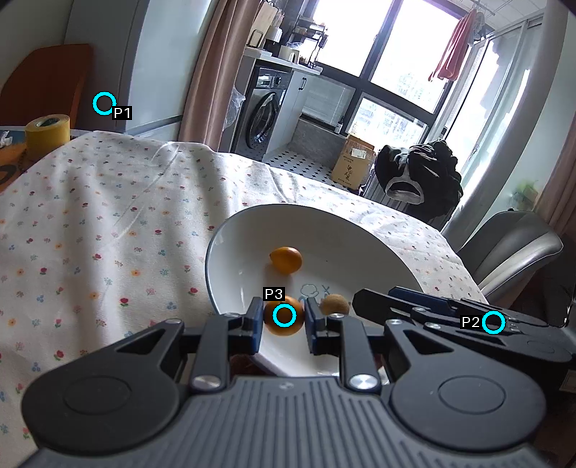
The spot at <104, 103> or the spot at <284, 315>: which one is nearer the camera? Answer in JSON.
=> {"result": "spot at <284, 315>"}
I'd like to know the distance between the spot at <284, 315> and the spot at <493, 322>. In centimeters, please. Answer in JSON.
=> {"result_cm": 14.7}
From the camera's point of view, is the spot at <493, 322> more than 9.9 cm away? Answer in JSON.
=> {"result": true}
